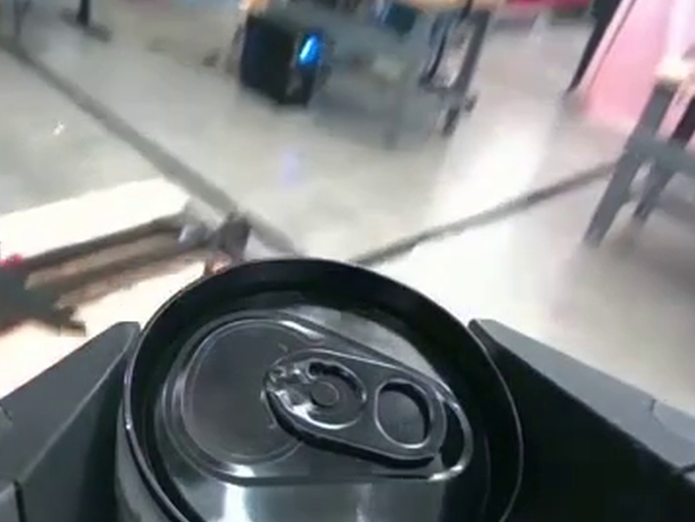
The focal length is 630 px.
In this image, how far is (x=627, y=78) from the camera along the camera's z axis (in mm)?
4428

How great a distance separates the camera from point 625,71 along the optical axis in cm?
442.2

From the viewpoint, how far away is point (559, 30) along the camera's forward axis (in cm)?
597.6

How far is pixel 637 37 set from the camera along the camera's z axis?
168.92 inches

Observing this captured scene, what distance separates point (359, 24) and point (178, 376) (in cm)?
394.6

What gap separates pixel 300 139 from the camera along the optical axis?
3.516 metres

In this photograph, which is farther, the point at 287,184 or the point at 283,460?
the point at 287,184

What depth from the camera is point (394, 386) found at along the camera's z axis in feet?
0.305

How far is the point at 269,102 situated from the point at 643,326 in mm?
2426

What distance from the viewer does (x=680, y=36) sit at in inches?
161.87

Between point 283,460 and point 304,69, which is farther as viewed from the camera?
point 304,69

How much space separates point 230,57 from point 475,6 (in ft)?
6.133

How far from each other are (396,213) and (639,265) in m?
1.104

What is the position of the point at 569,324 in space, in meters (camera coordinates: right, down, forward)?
(0.815, 0.234, 2.498)

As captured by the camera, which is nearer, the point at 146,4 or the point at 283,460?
the point at 283,460

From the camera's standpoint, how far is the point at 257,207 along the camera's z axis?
108.62 inches

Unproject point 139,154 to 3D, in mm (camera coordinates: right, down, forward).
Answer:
(-1005, -512, 2934)

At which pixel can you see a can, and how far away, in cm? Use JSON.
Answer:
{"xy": [310, 427], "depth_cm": 8.4}
